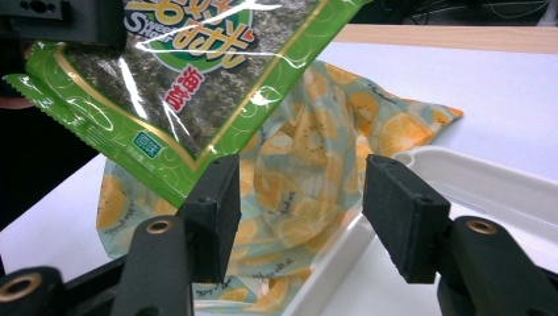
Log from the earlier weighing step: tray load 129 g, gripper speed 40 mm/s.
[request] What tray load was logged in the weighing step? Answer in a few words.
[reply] 129 g
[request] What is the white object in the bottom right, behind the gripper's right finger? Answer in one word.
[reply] Tray
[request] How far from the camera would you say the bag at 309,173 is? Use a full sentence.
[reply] Seen from the camera, the bag at 309,173 lies at a depth of 204 mm.
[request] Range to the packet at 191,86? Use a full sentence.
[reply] By my estimate, the packet at 191,86 is 134 mm from the camera.
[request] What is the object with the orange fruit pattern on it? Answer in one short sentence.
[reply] It is a bag printed with orange fruit.
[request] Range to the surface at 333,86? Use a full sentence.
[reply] The estimated depth of the surface at 333,86 from the camera is 232 mm.
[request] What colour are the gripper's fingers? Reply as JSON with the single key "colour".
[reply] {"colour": "black"}
